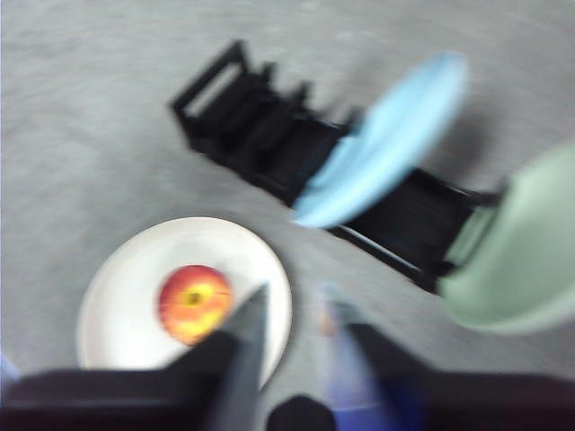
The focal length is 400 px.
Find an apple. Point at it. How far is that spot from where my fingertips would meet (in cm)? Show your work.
Where the fingertips would meet: pixel (294, 292), depth ≈ 13.4 cm
Apple: pixel (194, 303), depth ≈ 35.7 cm
Forward = object depth - fingertip depth = 35.7 - 13.4 = 22.3 cm
Right of the fingertips ≈ -8.8 cm
Down from the fingertips ≈ 5.2 cm
Straight-line distance = √(forward² + right² + down²) = √(22.3² + (-8.8)² + 5.2²) = 24.5 cm
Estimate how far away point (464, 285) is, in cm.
37.2
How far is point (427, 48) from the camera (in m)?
0.547
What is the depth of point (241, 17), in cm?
59.5
